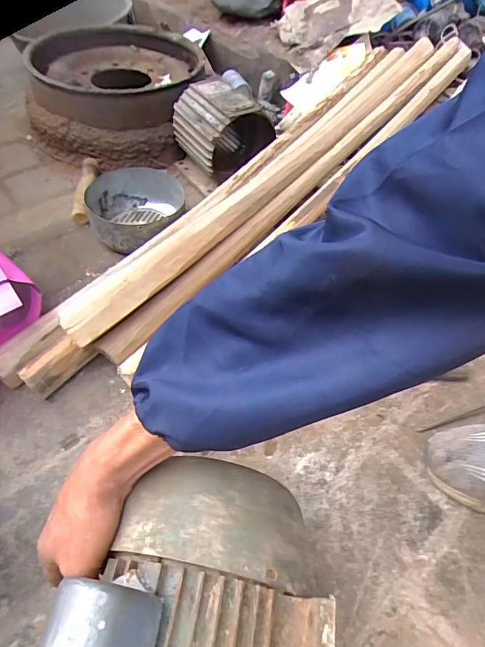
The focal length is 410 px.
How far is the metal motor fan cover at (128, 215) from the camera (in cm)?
74.8
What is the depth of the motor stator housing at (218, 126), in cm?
83.2
